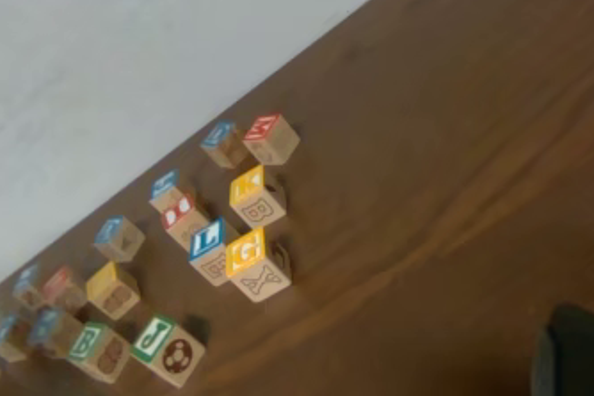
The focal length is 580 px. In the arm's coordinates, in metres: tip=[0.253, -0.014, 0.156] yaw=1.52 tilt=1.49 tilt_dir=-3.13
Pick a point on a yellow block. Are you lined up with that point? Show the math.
Yellow block: at (246, 247)
Going straight down, the gripper lands: below the image
Error right in the image ≈ -0.084 m
Error up in the image ≈ 0.223 m
Image right, in the arm's axes = (cos(yaw), sin(yaw)) = (cos(1.52), sin(1.52)) = (0.051, 0.999)
Image up, in the arm's axes = (-sin(yaw), cos(yaw)) = (-0.999, 0.051)
Move = error right × image right + error up × image up = -0.084 × (0.051, 0.999) + 0.223 × (-0.999, 0.051) = (-0.227, -0.073) m
Goal = tip + move = (0.253, -0.014) + (-0.227, -0.073) = (0.026, -0.087) m
Length of the move = √((-0.227)² + (-0.073)²) = 0.238 m
Lined up (within 0.02 m)? 0.238 ≥ 0.02, so no
